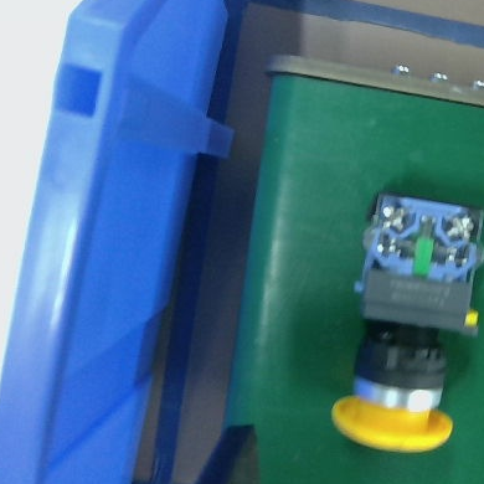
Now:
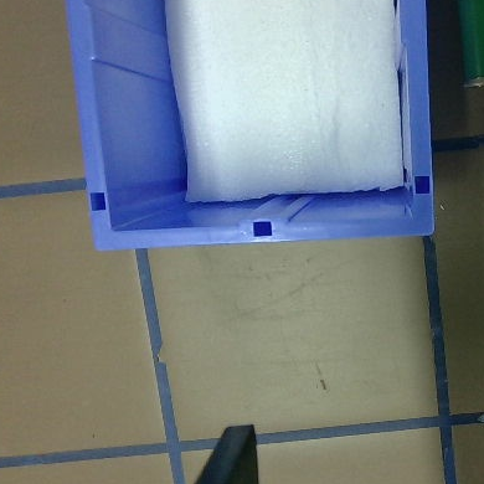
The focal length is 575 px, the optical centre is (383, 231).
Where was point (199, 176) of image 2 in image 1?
out of view
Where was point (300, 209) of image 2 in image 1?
out of view
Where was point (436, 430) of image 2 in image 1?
out of view
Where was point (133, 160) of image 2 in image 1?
out of view
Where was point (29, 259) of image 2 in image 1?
out of view
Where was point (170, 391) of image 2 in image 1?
out of view
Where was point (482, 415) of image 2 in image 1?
out of view
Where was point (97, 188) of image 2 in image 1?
out of view
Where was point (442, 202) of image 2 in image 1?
out of view
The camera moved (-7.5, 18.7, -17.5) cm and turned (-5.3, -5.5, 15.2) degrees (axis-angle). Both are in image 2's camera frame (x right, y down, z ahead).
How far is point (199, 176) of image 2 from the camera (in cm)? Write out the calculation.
Same point in image 1: out of view, so can't triangulate
Estimated depth ≈ 43.4 cm
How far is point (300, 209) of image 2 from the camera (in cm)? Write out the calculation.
Same point in image 1: out of view, so can't triangulate
Estimated depth ≈ 38.2 cm
